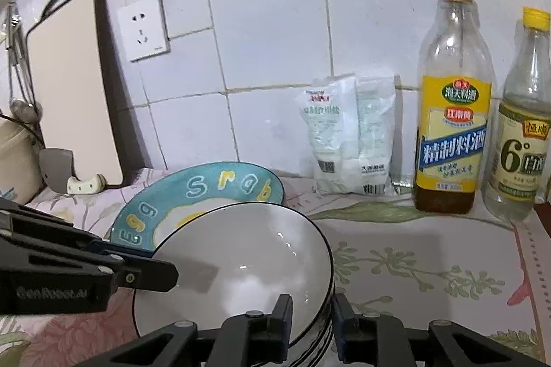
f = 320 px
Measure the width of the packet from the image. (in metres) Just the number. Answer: 0.099
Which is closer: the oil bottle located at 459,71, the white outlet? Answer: oil bottle
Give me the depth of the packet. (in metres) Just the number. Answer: 0.352
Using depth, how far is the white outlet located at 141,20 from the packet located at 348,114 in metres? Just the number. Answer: 0.338
